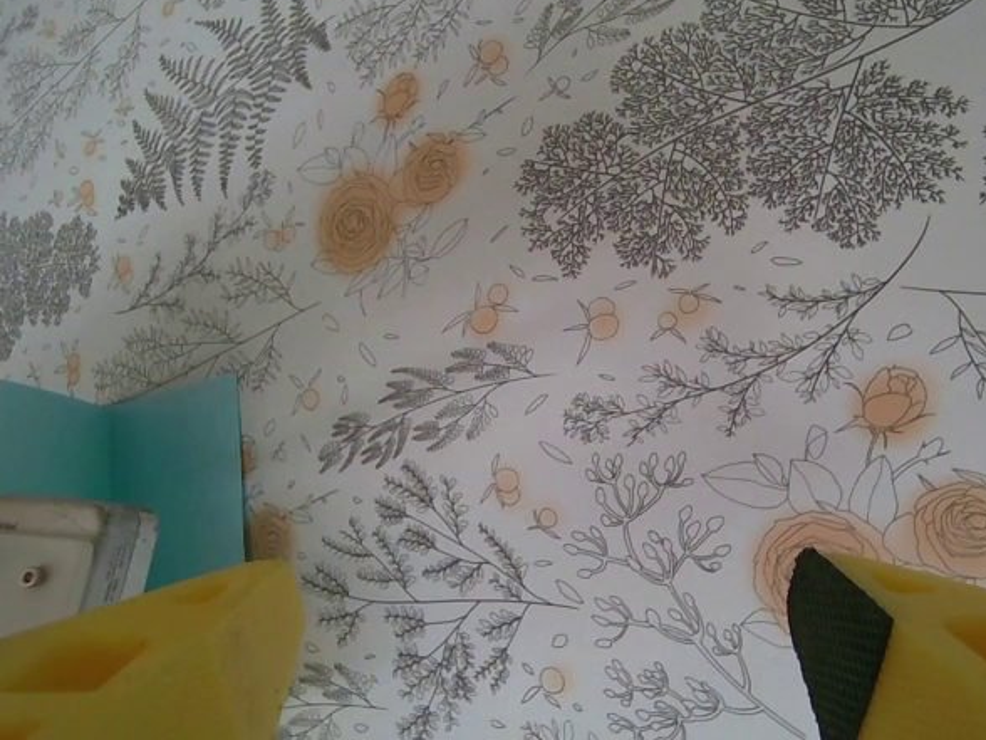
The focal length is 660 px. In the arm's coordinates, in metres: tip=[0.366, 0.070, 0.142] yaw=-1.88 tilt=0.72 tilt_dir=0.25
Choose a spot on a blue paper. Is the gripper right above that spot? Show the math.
Blue paper: at (161, 453)
Going straight down, the gripper lands at: (716, 501)
Offset right in the image ≈ -0.261 m
Offset up in the image ≈ 0.016 m
Image right, in the arm's axes = (cos(yaw), sin(yaw)) = (cos(-1.88), sin(-1.88)) = (-0.304, -0.953)
Image up, in the arm's axes = (-sin(yaw), cos(yaw)) = (0.953, -0.304)
Move = offset right * image right + offset up * image up = -0.261 * (-0.304, -0.953) + 0.016 * (0.953, -0.304) = (0.095, 0.244) m
Target = tip + move = (0.366, 0.070) + (0.095, 0.244) = (0.461, 0.314) m
Distance to move = sqrt(0.095^2 + 0.244^2) = 0.262 m
Lined up (within 0.02 m)? 0.262 >= 0.02, so no
